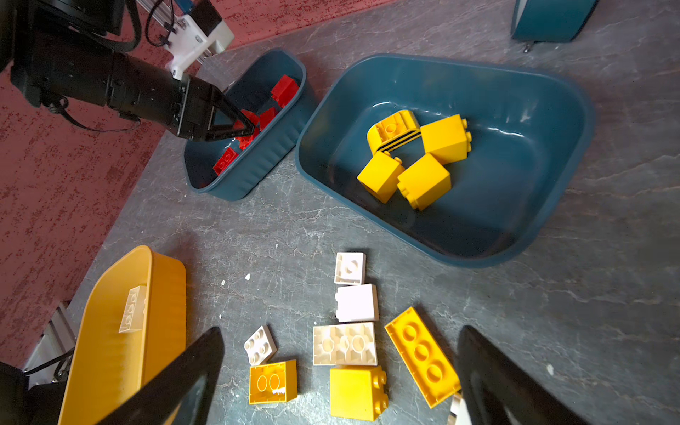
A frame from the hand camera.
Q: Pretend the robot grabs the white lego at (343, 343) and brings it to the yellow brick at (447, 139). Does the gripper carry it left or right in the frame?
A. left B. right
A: B
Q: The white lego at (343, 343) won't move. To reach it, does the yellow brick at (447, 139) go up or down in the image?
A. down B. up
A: A
